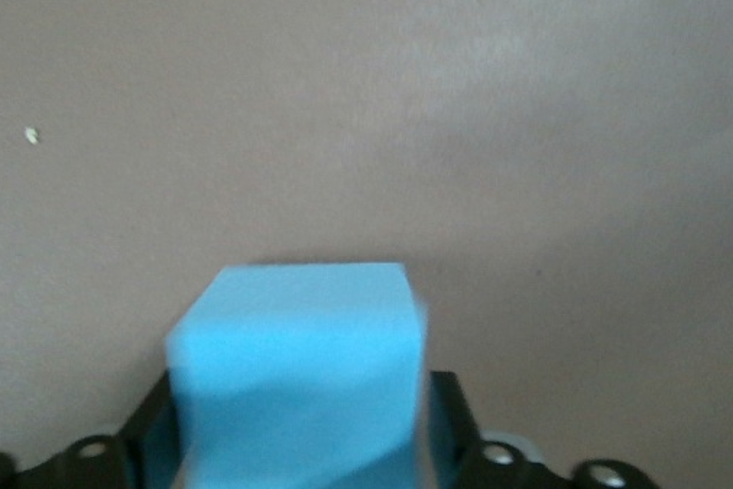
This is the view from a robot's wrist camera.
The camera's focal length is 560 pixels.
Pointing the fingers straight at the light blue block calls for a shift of 0.2 centimetres left and 2.5 centimetres up.
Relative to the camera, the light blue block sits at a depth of 13.9 centimetres.
